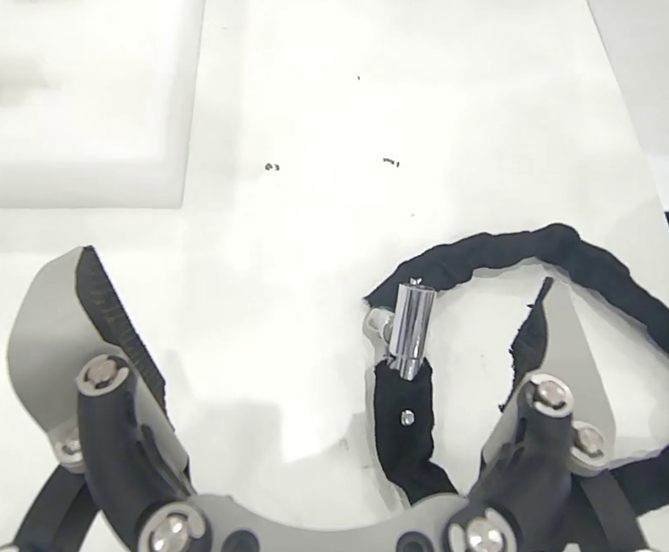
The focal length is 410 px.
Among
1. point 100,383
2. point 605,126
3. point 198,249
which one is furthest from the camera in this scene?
point 605,126

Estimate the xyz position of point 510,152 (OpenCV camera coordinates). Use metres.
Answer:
(0.129, -0.091, 0.296)

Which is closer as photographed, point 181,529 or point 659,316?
point 181,529

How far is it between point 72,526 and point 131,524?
0.076ft

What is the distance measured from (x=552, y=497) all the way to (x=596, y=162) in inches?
12.26

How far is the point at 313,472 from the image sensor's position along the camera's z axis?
199mm

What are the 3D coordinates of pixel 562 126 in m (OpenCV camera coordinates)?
(0.180, -0.117, 0.313)

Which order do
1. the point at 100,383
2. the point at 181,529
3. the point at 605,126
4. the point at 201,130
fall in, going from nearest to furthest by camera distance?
the point at 181,529 → the point at 100,383 → the point at 201,130 → the point at 605,126

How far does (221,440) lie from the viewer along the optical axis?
0.198 metres

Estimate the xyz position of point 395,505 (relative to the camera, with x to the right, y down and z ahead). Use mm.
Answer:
(29, 111, 198)

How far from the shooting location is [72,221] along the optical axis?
23.0 cm

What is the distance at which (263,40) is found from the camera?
0.998ft

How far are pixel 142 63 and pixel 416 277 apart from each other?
20.8 centimetres

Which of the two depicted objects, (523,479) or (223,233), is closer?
(523,479)

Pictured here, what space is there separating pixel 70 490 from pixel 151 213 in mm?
188

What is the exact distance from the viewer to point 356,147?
0.278m

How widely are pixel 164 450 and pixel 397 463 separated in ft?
0.456

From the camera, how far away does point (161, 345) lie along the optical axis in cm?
21.1

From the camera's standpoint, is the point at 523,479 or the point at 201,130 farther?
the point at 201,130

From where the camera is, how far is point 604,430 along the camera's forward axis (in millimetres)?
84

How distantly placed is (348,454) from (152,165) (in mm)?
179

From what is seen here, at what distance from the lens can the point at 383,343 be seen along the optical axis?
0.746 ft

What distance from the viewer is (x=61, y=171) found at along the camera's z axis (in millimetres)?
206
